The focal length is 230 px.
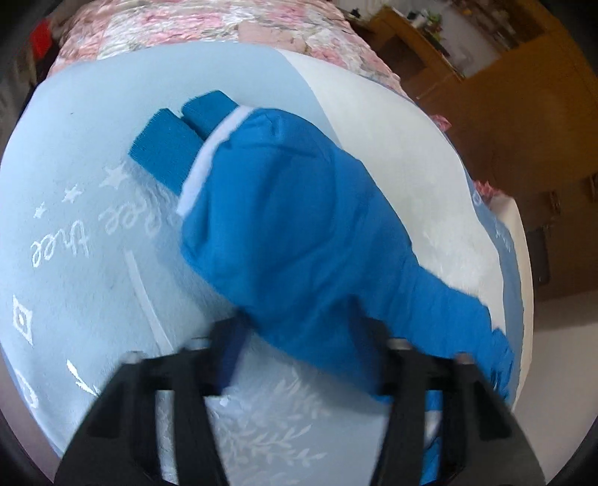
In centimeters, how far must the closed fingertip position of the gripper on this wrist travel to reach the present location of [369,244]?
5.6

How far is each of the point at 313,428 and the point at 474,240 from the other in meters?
0.36

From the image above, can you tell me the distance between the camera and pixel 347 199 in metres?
0.13

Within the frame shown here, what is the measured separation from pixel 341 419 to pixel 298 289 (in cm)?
12.6

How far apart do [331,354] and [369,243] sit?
2.79 inches

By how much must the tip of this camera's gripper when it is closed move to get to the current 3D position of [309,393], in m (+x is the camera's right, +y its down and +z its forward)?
(0.006, 0.067, 0.004)

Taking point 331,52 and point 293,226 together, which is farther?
point 331,52

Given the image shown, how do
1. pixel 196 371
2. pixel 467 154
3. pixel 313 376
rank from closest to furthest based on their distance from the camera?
1. pixel 196 371
2. pixel 313 376
3. pixel 467 154

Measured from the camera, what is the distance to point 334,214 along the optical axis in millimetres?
121

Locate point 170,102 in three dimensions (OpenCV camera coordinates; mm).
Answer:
(-81, -89, 105)

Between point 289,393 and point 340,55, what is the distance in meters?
1.27

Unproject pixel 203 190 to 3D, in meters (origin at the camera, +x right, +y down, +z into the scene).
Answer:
(-0.039, -0.023, 0.085)

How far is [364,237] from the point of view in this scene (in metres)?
0.13

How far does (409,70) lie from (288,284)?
96.51 inches

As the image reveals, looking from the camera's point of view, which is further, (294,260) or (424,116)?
(424,116)

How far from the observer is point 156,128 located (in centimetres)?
7.7

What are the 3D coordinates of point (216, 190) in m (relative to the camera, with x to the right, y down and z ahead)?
(-0.034, -0.022, 0.086)

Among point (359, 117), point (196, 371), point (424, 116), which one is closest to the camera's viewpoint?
point (196, 371)

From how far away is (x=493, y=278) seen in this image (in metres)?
0.32

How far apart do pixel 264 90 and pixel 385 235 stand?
145 millimetres

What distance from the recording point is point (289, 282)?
0.352ft

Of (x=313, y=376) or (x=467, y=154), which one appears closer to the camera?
(x=313, y=376)

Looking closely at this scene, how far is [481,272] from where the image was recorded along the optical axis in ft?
0.97

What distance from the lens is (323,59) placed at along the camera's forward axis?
0.76 metres

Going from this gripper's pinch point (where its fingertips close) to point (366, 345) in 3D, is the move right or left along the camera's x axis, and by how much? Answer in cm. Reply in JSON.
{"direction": "right", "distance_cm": 2.8}

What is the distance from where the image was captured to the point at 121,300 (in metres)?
0.08

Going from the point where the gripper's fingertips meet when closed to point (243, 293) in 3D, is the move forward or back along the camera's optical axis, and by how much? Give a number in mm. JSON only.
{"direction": "back", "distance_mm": 37}
